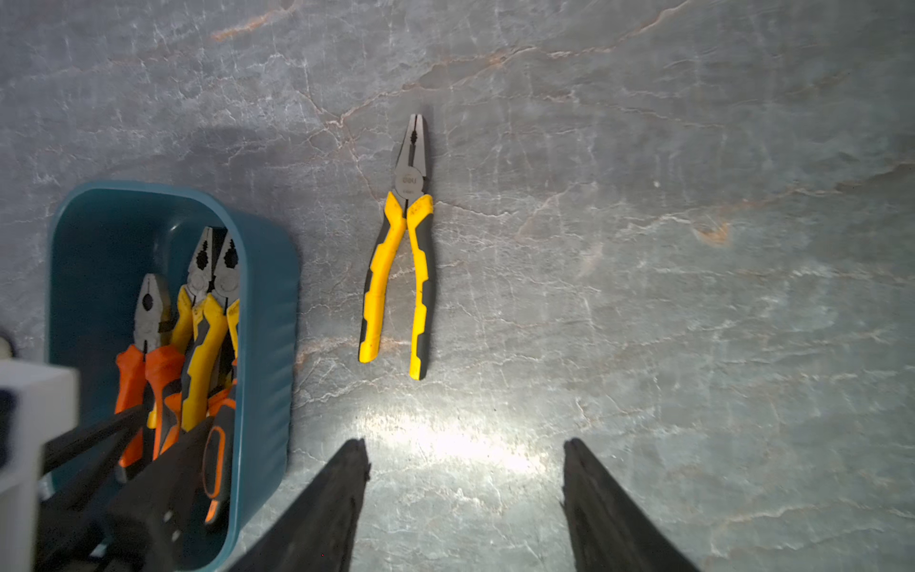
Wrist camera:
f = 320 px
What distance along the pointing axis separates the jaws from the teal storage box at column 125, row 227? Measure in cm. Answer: About 17.3 centimeters.
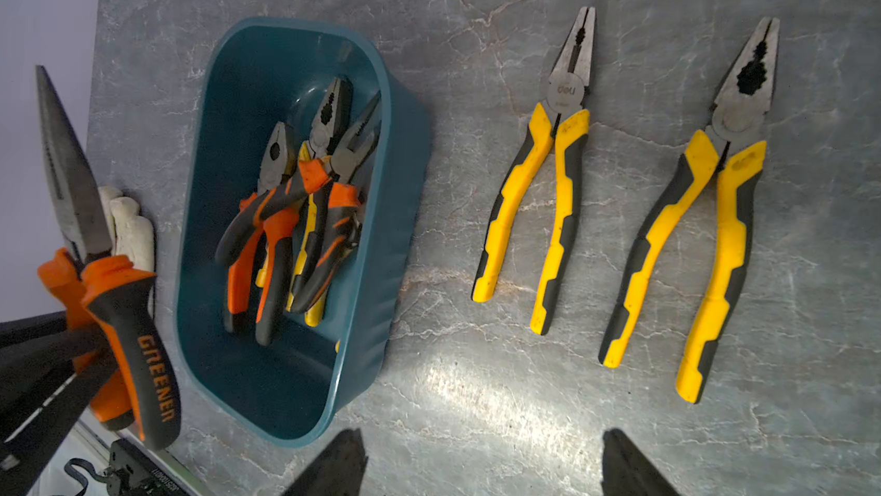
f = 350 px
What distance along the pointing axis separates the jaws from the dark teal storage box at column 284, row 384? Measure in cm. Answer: About 14.2 centimeters.
